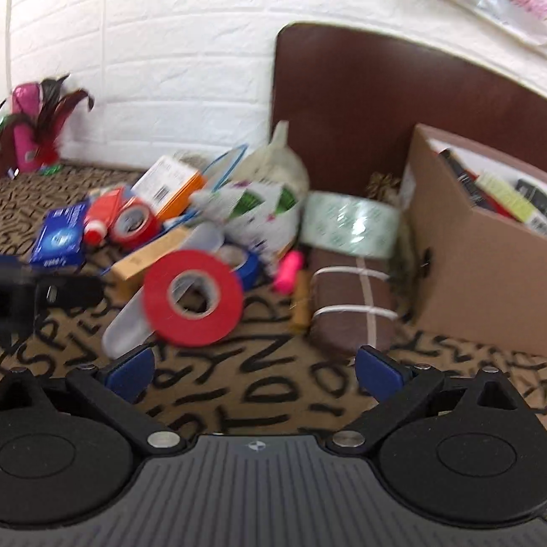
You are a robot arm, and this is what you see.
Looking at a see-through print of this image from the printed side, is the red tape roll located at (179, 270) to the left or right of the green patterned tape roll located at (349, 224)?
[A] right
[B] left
[B] left

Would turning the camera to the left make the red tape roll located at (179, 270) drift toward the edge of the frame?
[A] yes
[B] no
[B] no

